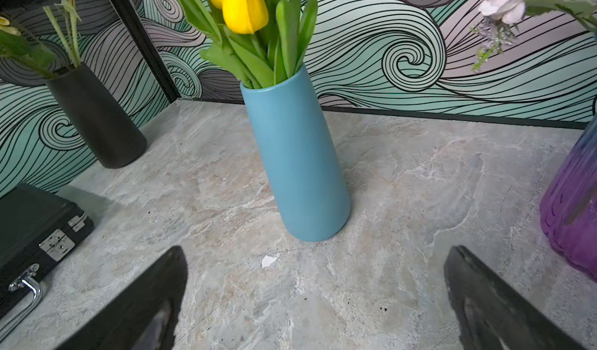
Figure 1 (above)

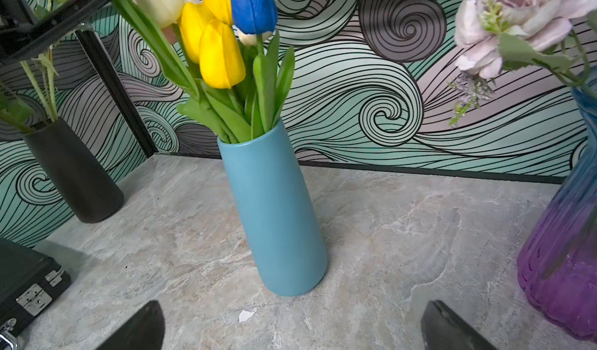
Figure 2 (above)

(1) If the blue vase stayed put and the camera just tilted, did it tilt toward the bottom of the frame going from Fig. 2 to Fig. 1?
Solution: yes
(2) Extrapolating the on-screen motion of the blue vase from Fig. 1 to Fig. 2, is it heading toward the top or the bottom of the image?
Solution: the bottom
